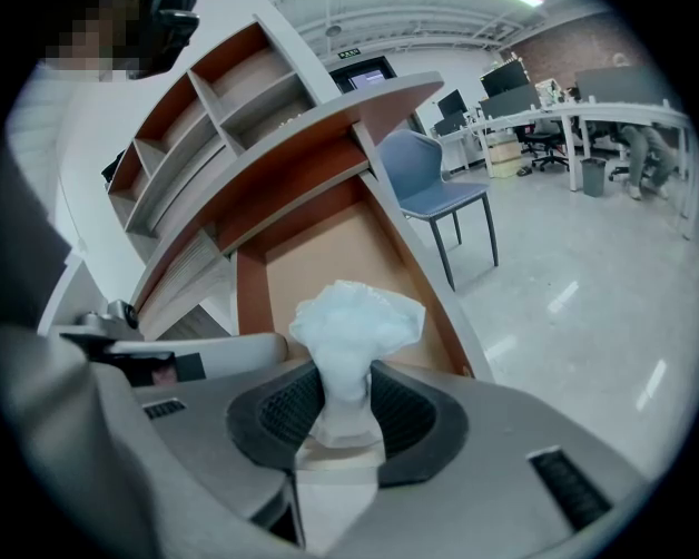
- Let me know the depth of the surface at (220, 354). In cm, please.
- 6.9 centimeters.
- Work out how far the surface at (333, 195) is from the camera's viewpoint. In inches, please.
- 7.6 inches.
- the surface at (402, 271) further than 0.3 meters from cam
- Nope.
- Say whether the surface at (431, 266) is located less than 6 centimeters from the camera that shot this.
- Nope.
